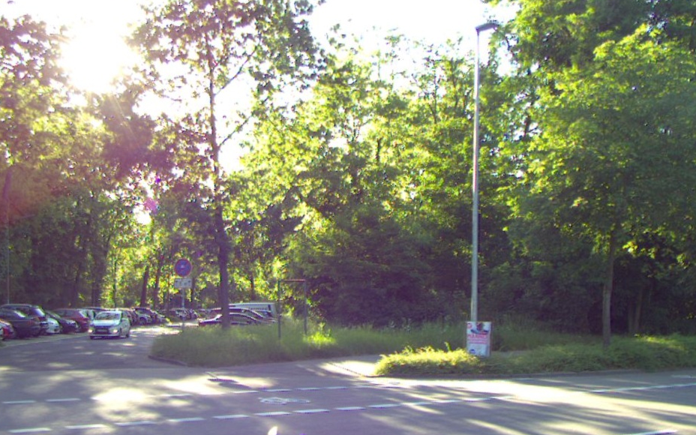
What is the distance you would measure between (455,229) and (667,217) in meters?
17.8

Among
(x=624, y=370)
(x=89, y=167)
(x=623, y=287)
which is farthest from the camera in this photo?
(x=623, y=287)

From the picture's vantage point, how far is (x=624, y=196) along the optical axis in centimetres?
2086

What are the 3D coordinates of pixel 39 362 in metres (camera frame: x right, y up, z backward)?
(-7.90, -3.53, -17.81)

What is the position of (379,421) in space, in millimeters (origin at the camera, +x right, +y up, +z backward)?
(378, -2429, -9164)

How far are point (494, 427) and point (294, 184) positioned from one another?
108 feet

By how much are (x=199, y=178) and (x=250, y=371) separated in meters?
15.0

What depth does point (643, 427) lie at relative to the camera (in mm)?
9456

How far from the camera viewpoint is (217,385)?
43.3 feet

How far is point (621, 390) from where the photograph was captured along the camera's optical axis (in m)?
13.8

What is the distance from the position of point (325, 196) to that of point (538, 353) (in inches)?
980

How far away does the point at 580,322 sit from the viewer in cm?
3573

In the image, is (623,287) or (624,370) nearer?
(624,370)

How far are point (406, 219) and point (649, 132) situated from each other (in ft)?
71.4

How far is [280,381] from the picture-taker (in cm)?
1427

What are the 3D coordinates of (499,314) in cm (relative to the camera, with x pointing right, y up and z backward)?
(642, -409, -3333)

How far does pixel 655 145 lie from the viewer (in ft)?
67.1

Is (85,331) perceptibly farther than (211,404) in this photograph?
Yes

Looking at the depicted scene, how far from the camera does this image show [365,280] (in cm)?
3381

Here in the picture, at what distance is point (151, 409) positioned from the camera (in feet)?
32.2

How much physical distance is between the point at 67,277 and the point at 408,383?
5980 cm

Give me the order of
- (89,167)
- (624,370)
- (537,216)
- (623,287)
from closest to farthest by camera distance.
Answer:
(624,370), (537,216), (89,167), (623,287)

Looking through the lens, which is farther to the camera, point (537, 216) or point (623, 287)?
point (623, 287)
